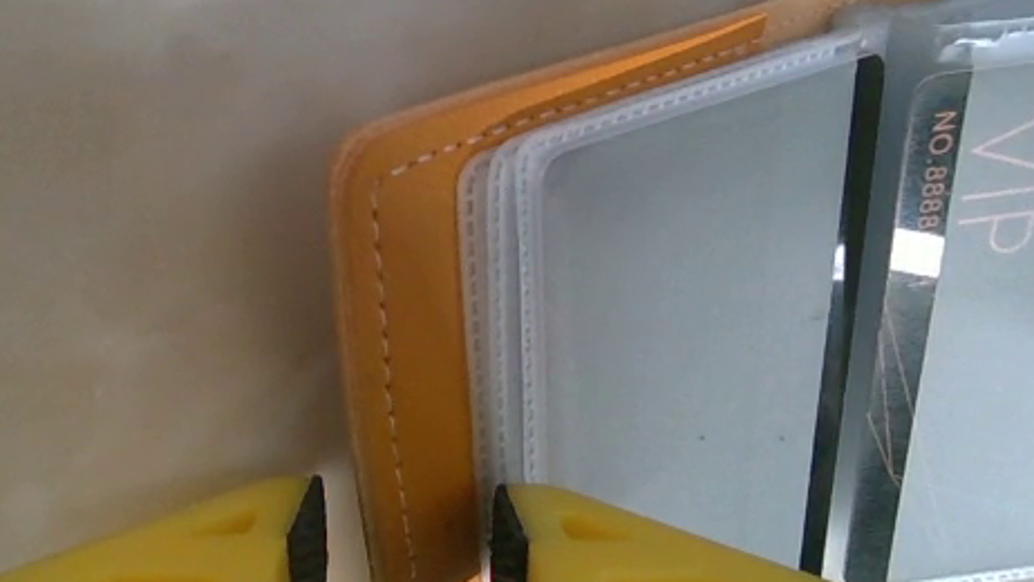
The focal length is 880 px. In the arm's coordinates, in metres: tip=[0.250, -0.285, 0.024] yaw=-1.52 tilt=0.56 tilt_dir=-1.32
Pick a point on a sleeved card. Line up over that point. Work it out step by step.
Sleeved card: at (1023, 330)
Going straight down, the gripper lands at: (411, 523)
Offset right in the image ≈ 0.090 m
Offset up in the image ≈ 0.006 m
Image right, in the arm's axes = (cos(yaw), sin(yaw)) = (cos(-1.52), sin(-1.52)) = (0.051, -0.999)
Image up, in the arm's axes = (-sin(yaw), cos(yaw)) = (0.999, 0.051)
Move = offset right × image right + offset up × image up = 0.090 × (0.051, -0.999) + 0.006 × (0.999, 0.051) = (0.011, -0.090) m
Goal = tip + move = (0.250, -0.285) + (0.011, -0.090) = (0.261, -0.375) m
Length of the move = √(0.011² + (-0.090)²) = 0.091 m
Lined up to begin with (within 0.02 m)? 0.091 ≥ 0.02, so no
